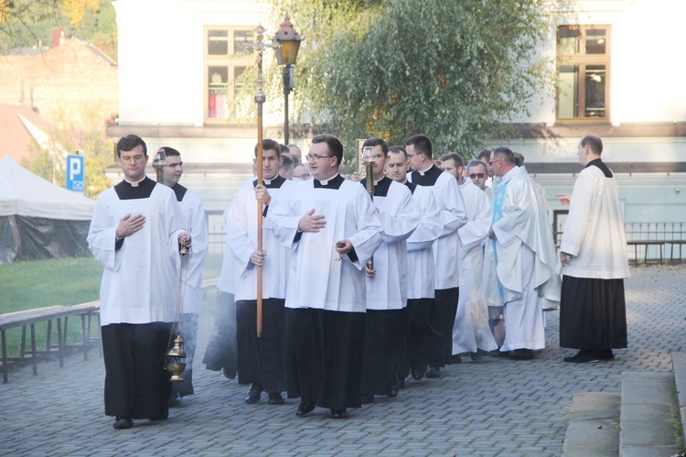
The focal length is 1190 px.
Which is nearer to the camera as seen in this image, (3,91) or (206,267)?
(206,267)

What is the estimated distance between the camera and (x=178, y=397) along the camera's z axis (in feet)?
31.4

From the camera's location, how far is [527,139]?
1081 inches

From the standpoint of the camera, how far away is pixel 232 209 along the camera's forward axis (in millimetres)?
9852

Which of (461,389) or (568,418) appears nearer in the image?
(568,418)

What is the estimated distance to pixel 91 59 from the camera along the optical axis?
7294cm

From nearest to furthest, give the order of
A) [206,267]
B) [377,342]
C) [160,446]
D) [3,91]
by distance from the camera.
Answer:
[160,446], [377,342], [206,267], [3,91]

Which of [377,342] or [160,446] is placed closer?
[160,446]

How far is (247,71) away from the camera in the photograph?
2581cm

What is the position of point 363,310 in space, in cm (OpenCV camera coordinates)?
(15, 60, 884)

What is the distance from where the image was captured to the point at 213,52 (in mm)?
28094

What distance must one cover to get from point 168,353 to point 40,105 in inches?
2862

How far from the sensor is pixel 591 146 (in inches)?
456

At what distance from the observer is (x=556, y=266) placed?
1253cm

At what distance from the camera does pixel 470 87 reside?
24.2m

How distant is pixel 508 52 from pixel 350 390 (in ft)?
57.1

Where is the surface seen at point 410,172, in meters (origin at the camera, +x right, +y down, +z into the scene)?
(0.64, -0.53, 11.30)

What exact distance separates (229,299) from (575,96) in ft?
62.5

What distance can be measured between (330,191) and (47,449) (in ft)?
8.97

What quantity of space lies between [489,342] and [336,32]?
507 inches

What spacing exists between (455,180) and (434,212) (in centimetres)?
67

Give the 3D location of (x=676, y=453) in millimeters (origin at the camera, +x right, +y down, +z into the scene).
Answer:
(1857, 1253, 6652)

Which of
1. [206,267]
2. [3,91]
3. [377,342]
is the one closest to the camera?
[377,342]
